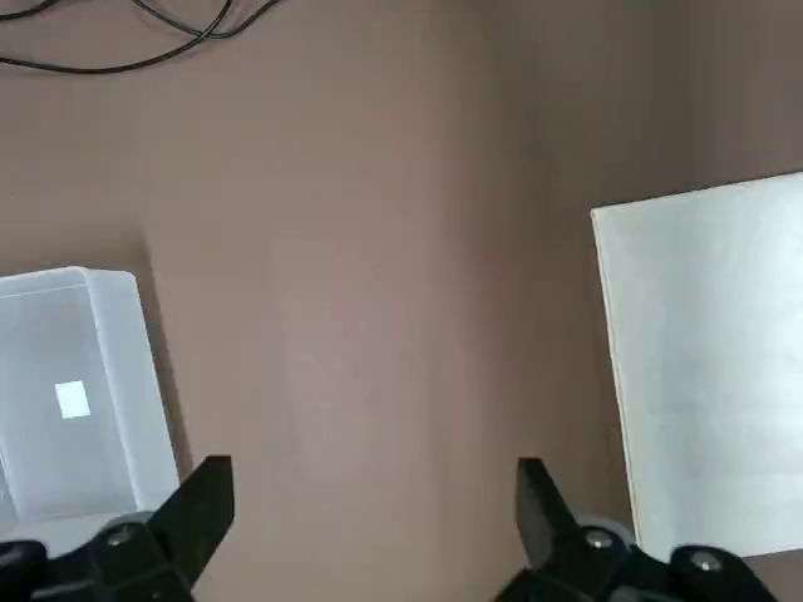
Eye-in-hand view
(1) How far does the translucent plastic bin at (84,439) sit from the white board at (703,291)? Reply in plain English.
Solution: Best guess: 79.4 cm.
